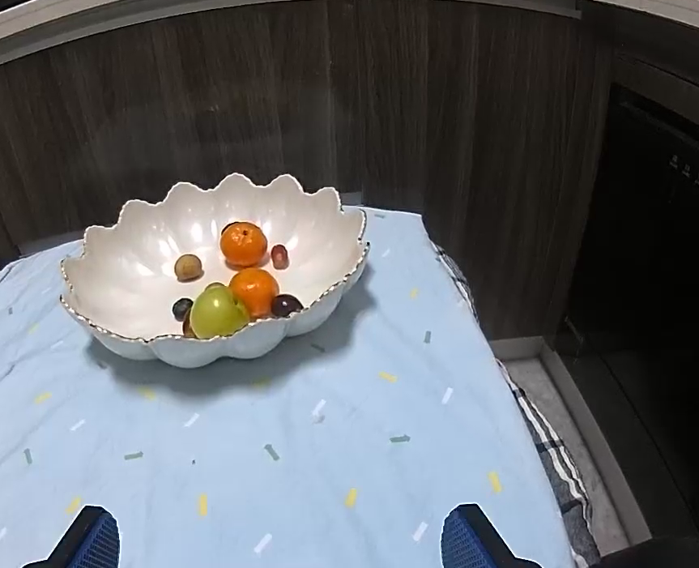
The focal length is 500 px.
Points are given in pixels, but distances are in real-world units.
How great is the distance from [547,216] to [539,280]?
140mm

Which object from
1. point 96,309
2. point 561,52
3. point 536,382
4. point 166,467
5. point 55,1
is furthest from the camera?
point 536,382

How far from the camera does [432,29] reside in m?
0.650

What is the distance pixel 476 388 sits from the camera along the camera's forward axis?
0.365 meters

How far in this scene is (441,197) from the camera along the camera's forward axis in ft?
2.653

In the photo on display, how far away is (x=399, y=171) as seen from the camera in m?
0.772

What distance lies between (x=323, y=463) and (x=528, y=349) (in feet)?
2.743

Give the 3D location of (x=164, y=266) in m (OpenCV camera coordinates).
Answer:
(-0.196, -0.023, 0.511)

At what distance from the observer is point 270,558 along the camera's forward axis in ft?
0.845

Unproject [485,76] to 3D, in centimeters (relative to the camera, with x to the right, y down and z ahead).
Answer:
(21.2, -32.0, 70.0)

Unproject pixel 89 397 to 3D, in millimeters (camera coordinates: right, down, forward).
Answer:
(-214, 89, 365)

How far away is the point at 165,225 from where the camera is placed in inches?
20.77

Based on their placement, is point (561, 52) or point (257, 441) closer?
point (257, 441)

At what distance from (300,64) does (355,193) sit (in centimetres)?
22.3

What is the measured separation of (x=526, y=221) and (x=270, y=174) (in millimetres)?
451

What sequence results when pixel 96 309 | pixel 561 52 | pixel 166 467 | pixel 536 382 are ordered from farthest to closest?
pixel 536 382 → pixel 561 52 → pixel 96 309 → pixel 166 467

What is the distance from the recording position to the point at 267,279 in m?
0.432

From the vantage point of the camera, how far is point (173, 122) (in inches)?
26.27

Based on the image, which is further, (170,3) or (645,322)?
(645,322)

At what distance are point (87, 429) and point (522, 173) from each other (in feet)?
2.440

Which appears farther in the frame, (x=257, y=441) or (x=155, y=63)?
(x=155, y=63)

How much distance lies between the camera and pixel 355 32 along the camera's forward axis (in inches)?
25.19

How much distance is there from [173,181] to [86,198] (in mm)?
144
